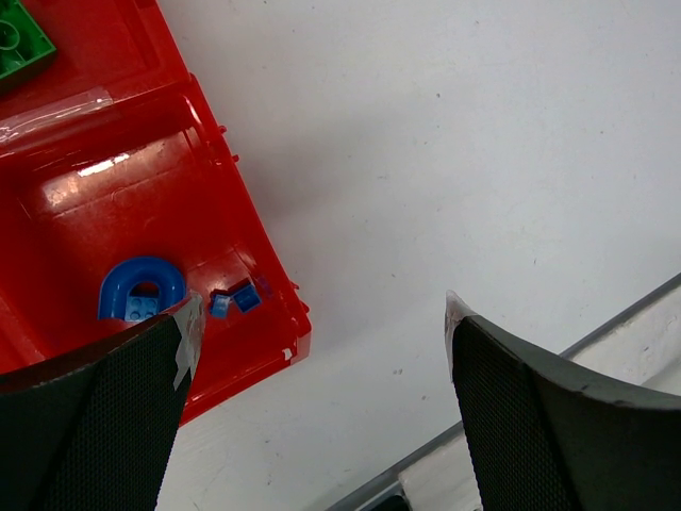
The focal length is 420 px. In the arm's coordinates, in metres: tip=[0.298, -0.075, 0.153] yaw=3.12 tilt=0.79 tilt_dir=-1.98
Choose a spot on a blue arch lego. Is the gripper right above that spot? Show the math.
Blue arch lego: pixel (140, 289)
Going straight down, the gripper lands at: (278, 270)
Gap right in the picture ≈ -0.072 m
Gap up in the picture ≈ -0.019 m
Picture right, in the arm's axes = (cos(yaw), sin(yaw)) = (cos(3.12), sin(3.12)) = (-1.000, 0.022)
Picture up, in the arm's axes = (-sin(yaw), cos(yaw)) = (-0.022, -1.000)
Move = gap right · picture right + gap up · picture up = -0.072 · (-1.000, 0.022) + (-0.019) · (-0.022, -1.000) = (0.072, 0.017) m
Target = tip + move = (0.298, -0.075) + (0.072, 0.017) = (0.370, -0.058) m
Distance to move = √(0.072² + 0.017²) = 0.074 m
Lined up (within 0.02 m)? 0.074 ≥ 0.02, so no
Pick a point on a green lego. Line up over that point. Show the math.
Green lego: pixel (19, 38)
Going straight down, the gripper lands at: (278, 270)
Gap right in the picture ≈ -0.115 m
Gap up in the picture ≈ 0.113 m
Picture right, in the arm's axes = (cos(yaw), sin(yaw)) = (cos(3.12), sin(3.12)) = (-1.000, 0.022)
Picture up, in the arm's axes = (-sin(yaw), cos(yaw)) = (-0.022, -1.000)
Move = gap right · picture right + gap up · picture up = -0.115 · (-1.000, 0.022) + 0.113 · (-0.022, -1.000) = (0.113, -0.116) m
Target = tip + move = (0.298, -0.075) + (0.113, -0.116) = (0.411, -0.191) m
Distance to move = √(0.113² + (-0.116)²) = 0.162 m
Lined up already (within 0.02 m)? 0.162 ≥ 0.02, so no
